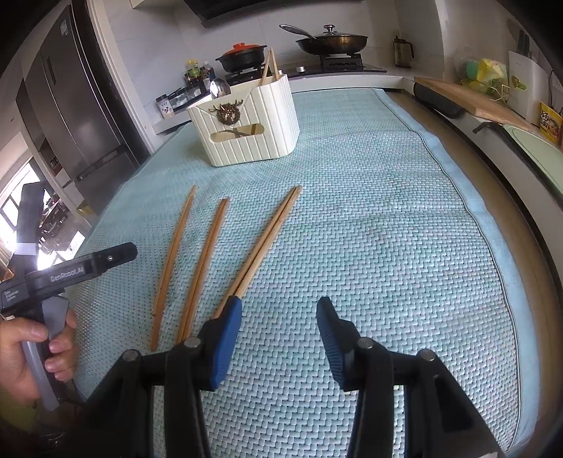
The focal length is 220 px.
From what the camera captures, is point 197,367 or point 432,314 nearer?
point 197,367

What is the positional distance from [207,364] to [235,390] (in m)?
0.101

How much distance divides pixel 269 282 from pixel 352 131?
12.80 inches

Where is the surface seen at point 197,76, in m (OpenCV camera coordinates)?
(-0.463, -0.957, 0.900)

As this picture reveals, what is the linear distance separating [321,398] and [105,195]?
1.578 metres

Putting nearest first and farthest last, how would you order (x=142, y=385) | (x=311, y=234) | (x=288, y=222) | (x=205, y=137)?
(x=142, y=385) < (x=311, y=234) < (x=288, y=222) < (x=205, y=137)

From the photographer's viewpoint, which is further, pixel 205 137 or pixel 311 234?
pixel 205 137

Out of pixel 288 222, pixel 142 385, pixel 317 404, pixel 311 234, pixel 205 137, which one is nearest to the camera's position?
pixel 142 385

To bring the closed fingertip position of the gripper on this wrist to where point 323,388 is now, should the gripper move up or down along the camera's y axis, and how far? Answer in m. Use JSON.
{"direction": "down", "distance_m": 0.065}

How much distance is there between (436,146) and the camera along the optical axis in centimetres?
26.7

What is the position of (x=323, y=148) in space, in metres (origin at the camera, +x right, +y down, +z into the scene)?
(0.074, -0.157, 0.325)

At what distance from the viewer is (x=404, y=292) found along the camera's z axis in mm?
153

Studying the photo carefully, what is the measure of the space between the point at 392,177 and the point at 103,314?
0.428 meters

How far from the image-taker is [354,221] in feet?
0.699

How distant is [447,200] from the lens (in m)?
0.200

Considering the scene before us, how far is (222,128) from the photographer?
0.985 feet

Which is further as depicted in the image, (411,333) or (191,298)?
(191,298)

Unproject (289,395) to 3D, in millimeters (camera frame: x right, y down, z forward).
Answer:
(8, 108, 127)

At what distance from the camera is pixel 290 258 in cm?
20.4

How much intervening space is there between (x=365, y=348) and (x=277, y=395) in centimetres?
9.9

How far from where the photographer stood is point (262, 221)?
9.76 inches

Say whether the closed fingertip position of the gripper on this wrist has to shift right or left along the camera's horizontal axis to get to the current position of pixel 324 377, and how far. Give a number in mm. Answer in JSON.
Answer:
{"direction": "right", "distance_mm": 31}

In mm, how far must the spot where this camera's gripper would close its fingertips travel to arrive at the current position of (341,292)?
65

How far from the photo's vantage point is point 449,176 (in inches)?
8.76

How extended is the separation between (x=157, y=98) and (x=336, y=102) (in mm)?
775

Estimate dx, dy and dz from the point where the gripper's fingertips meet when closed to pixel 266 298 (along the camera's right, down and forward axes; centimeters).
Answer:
(-1.1, 1.1, 5.4)

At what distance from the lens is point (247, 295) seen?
0.621 ft
